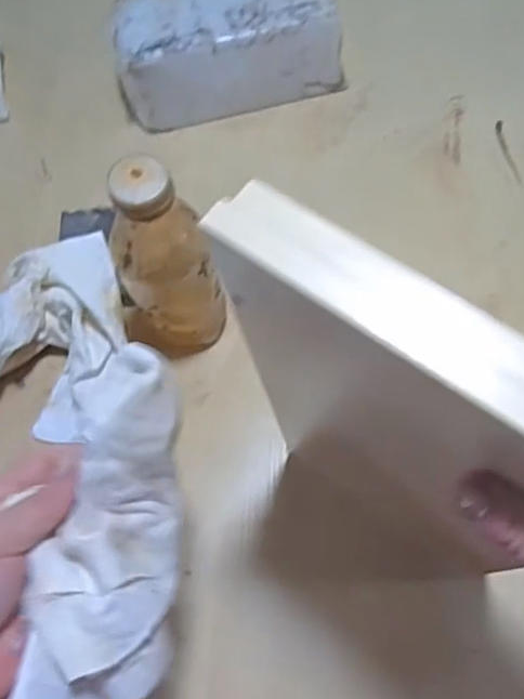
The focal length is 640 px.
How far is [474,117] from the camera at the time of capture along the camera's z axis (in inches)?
26.34

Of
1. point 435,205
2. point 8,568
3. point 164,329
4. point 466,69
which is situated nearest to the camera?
point 8,568

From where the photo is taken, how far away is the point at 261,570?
19.55 inches

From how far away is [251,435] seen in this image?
0.537 metres

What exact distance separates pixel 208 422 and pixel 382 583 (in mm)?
190

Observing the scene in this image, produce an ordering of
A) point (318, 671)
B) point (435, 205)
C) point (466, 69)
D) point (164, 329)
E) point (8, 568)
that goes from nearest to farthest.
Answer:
point (8, 568)
point (318, 671)
point (164, 329)
point (435, 205)
point (466, 69)

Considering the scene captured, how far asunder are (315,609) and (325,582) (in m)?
0.021

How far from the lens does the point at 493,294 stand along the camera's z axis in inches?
22.99

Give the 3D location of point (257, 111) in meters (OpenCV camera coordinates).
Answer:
(-0.005, -0.258, 0.696)

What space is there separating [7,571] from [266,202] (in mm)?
216

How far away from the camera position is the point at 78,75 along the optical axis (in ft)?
2.378

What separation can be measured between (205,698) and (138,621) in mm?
197

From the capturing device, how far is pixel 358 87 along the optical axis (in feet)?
2.288

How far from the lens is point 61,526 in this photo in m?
0.323

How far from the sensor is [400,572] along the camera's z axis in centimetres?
48.1

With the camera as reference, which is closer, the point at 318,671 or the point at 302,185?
the point at 318,671

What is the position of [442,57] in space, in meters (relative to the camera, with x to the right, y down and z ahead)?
(0.202, -0.326, 0.710)

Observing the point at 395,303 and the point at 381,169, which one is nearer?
the point at 395,303

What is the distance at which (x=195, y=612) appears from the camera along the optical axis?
485 millimetres

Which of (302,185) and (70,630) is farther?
(302,185)

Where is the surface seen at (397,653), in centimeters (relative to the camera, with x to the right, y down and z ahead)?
(10.0, 22.3, 46.5)

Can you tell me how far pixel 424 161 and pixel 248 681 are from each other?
1.668 feet

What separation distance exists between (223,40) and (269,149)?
113 millimetres
